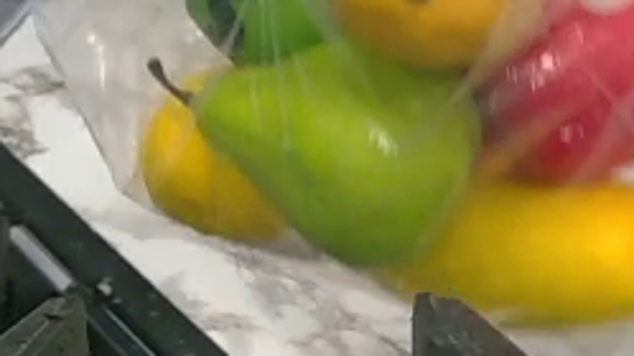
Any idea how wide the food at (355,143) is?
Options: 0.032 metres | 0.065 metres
0.065 metres

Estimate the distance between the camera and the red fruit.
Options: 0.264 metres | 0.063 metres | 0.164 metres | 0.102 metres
0.264 metres

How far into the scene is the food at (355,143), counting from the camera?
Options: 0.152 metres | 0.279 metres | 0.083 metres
0.279 metres

